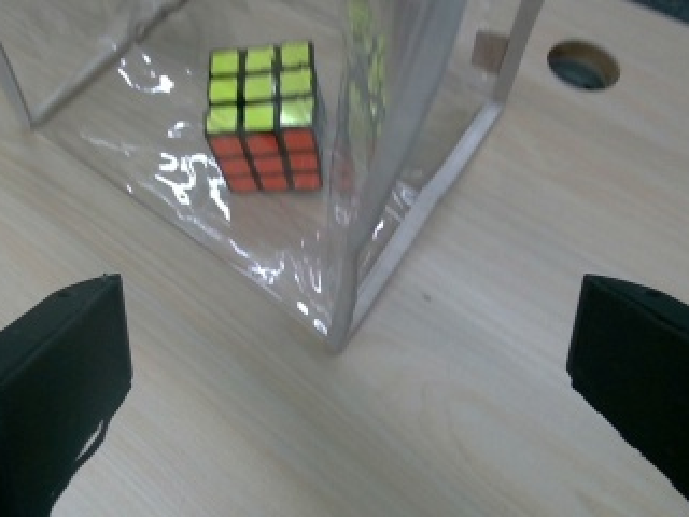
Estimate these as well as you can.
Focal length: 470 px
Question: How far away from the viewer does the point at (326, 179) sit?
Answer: 11.2 inches

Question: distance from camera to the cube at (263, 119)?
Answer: 9.6 inches

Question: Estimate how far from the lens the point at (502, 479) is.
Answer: 8.8 inches

